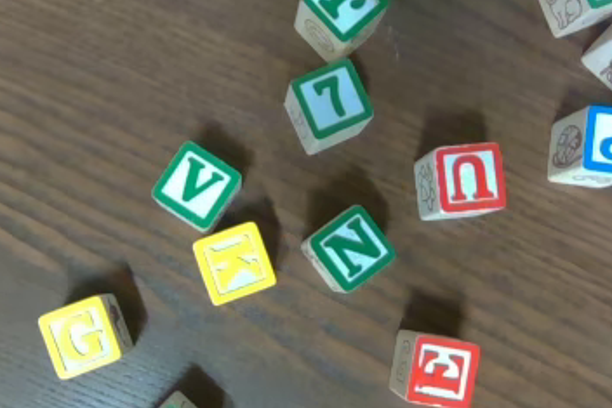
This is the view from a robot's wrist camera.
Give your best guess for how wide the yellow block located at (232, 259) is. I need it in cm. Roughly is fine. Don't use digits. Three centimetres.
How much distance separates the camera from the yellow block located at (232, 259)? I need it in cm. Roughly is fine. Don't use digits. Twenty-five centimetres.
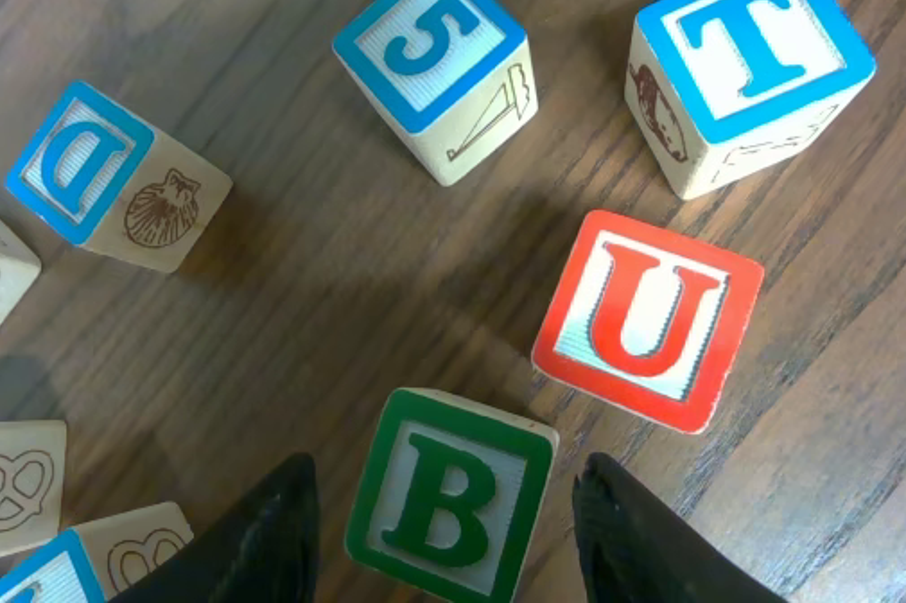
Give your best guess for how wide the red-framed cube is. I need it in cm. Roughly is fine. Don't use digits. Three centimetres.
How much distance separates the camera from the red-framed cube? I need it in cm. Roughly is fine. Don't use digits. Ten centimetres.
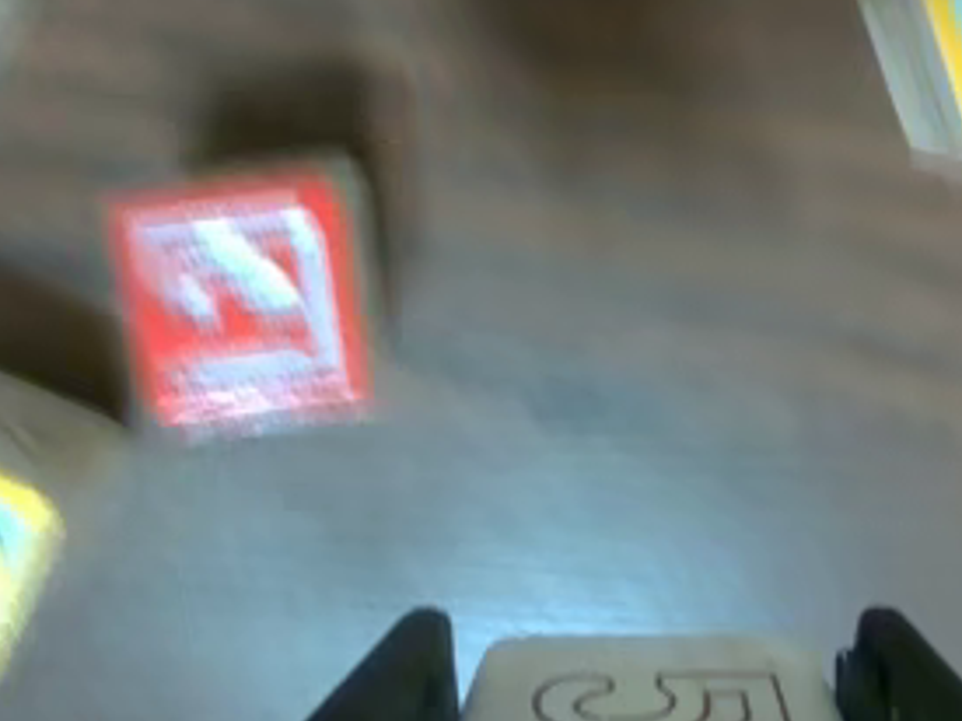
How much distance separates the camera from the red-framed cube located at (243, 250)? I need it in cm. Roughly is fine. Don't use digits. Fifteen centimetres.
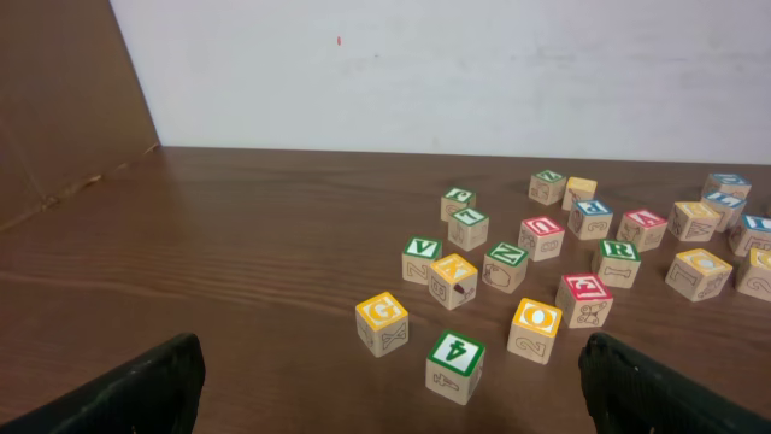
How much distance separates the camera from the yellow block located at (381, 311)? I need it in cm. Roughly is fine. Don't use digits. Twenty-nine centimetres.
